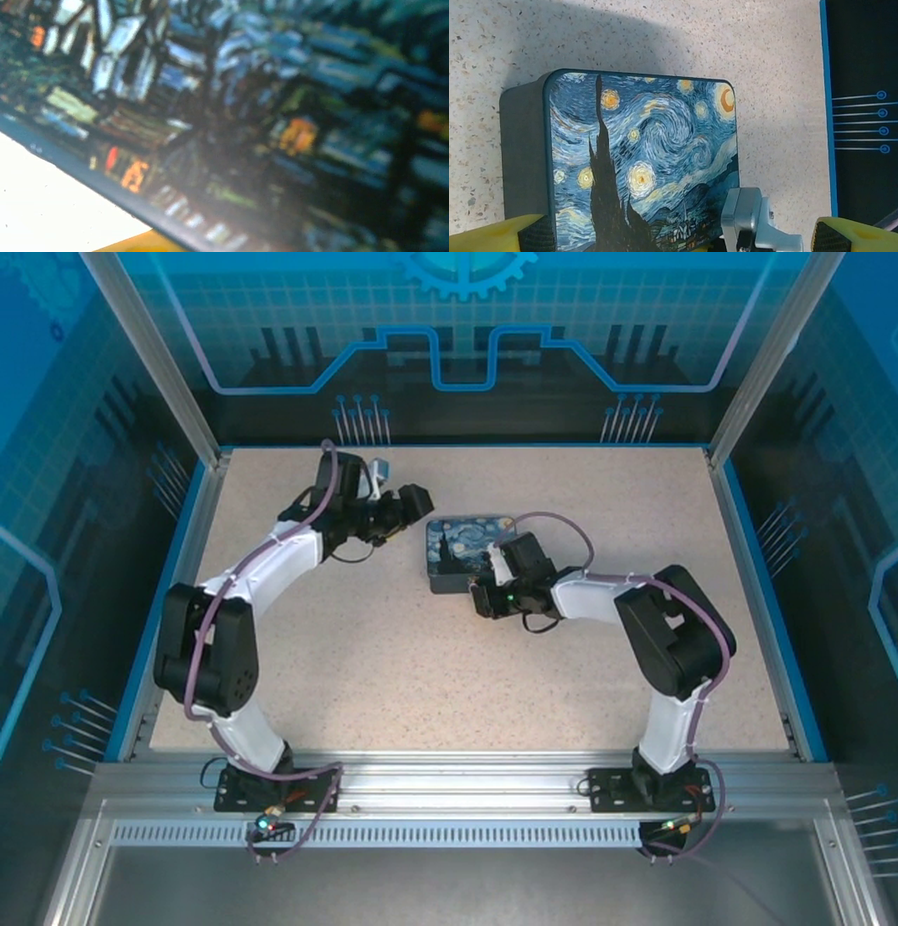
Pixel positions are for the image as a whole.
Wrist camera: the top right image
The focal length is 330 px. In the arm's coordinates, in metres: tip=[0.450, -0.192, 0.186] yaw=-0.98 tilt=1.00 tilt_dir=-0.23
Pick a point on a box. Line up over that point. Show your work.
Box: pixel (643, 164)
Going straight down, the gripper lands at: (481, 190)
Offset right in the image ≈ 0.071 m
Offset up in the image ≈ 0.016 m
Image right, in the arm's axes = (cos(yaw), sin(yaw)) = (cos(-0.98), sin(-0.98)) = (0.557, -0.830)
Image up, in the arm's axes = (-sin(yaw), cos(yaw)) = (0.830, 0.557)
Move = offset right × image right + offset up × image up = 0.071 × (0.557, -0.830) + 0.016 × (0.830, 0.557) = (0.053, -0.050) m
Goal = tip + move = (0.450, -0.192) + (0.053, -0.050) = (0.503, -0.242) m
Length of the move = √(0.053² + (-0.050)²) = 0.073 m
Lined up to begin with (within 0.02 m)? 0.073 ≥ 0.02, so no
